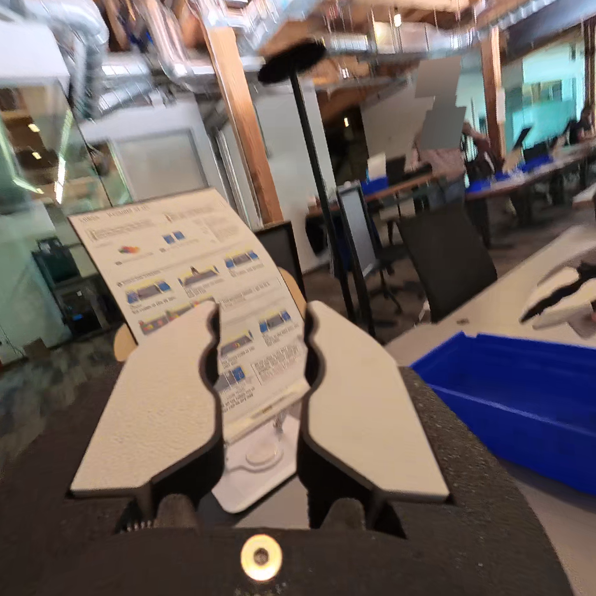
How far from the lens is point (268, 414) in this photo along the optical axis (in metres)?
0.504

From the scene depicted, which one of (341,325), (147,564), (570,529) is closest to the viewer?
(147,564)

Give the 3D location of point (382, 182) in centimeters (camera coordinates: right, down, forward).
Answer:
(59.8, -83.3, 259.5)

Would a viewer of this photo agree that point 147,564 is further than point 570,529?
No

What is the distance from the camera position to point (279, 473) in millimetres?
559

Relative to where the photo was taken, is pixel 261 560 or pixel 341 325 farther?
pixel 341 325

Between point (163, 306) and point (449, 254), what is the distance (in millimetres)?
1317

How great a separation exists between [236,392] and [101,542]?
0.479 m

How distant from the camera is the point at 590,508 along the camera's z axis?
16.26 inches

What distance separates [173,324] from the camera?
106 millimetres

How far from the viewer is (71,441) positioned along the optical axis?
0.208ft

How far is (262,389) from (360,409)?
472 mm

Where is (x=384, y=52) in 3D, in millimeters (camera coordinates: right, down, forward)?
(1056, -3082, 4627)

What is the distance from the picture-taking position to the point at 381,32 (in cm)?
459.8

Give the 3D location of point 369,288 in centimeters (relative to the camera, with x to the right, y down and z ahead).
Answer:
(81.4, -8.9, 405.3)

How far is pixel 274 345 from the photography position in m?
0.568

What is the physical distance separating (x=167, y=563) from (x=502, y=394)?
0.736 m

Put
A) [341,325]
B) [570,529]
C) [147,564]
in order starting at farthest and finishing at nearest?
[570,529]
[341,325]
[147,564]

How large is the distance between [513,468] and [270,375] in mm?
377

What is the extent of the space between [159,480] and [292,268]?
1.175 meters

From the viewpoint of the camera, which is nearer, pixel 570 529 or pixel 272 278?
pixel 570 529

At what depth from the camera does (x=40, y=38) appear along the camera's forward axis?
213.1 cm

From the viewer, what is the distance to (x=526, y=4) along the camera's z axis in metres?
4.913
